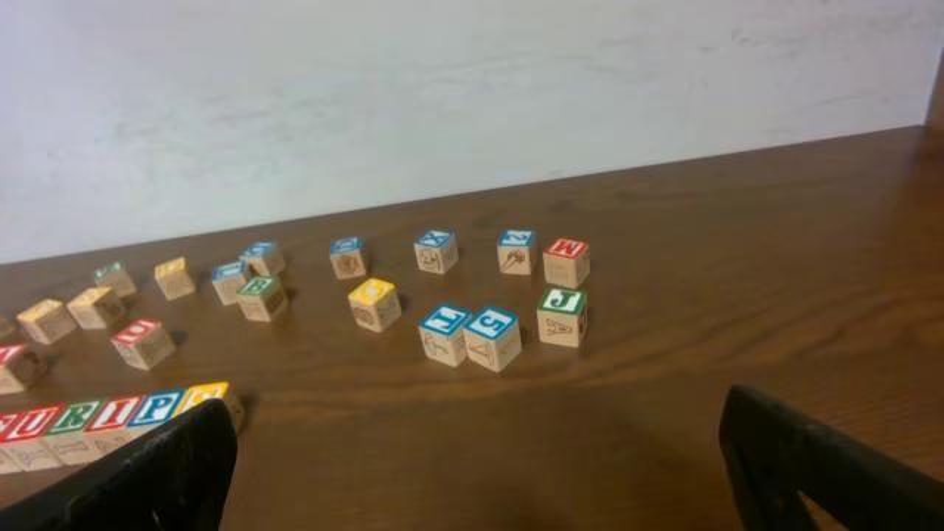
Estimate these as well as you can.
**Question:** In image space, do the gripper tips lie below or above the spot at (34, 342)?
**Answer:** Below

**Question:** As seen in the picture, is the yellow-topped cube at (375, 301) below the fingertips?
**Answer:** No

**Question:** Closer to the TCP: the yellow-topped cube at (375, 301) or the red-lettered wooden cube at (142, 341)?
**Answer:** The yellow-topped cube

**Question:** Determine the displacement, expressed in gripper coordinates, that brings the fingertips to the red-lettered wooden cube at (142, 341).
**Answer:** Left by 27.1 cm, down by 15.1 cm, forward by 25.7 cm

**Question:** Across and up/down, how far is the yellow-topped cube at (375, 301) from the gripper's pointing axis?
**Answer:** Left by 7.5 cm, down by 11.7 cm

